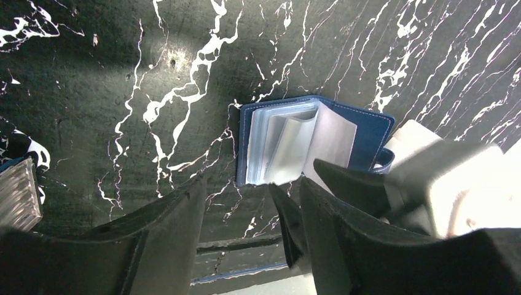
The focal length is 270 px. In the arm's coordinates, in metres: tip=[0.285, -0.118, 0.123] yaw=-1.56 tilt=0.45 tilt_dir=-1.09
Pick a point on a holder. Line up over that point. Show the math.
Holder: pixel (368, 126)
Spot straight below the gripper: (203, 98)
Error right in the image ≈ 0.152 m
Error up in the image ≈ -0.040 m
Image right, in the arm's axes = (cos(yaw), sin(yaw)) = (cos(-1.56), sin(-1.56)) = (0.011, -1.000)
Image up, in the arm's axes = (-sin(yaw), cos(yaw)) = (1.000, 0.011)
Move = error right * image right + error up * image up = 0.152 * (0.011, -1.000) + (-0.040) * (1.000, 0.011) = (-0.038, -0.152) m
Goal = tip + move = (0.285, -0.118) + (-0.038, -0.152) = (0.247, -0.270) m
Distance to move = sqrt((-0.038)^2 + (-0.152)^2) = 0.157 m
Lined up before the move (within 0.02 m)? 0.157 >= 0.02, so no
